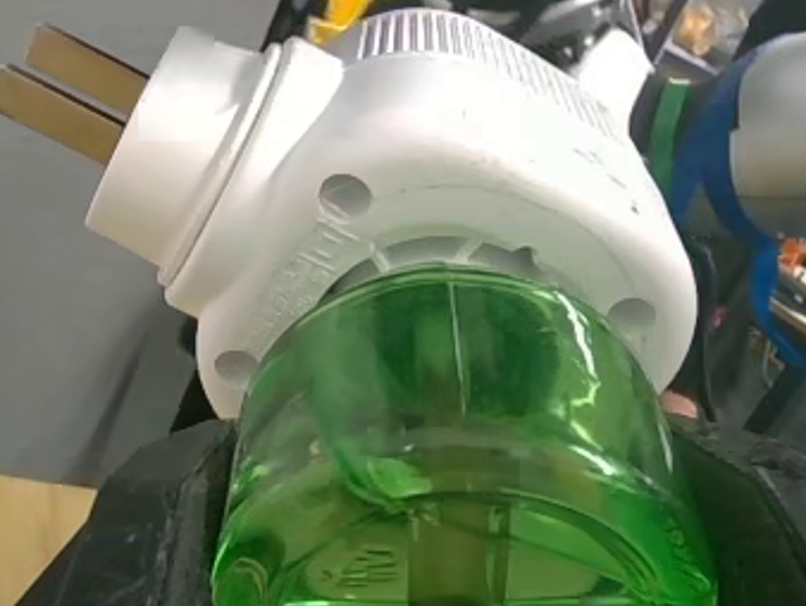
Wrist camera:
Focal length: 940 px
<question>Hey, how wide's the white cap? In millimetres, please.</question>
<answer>13 mm</answer>
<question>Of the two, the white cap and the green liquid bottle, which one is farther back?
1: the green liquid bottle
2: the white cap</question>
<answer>2: the white cap</answer>
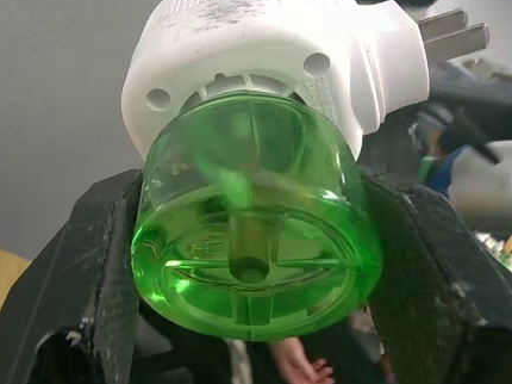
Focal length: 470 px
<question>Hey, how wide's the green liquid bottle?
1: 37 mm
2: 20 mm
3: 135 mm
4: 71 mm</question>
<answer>1: 37 mm</answer>
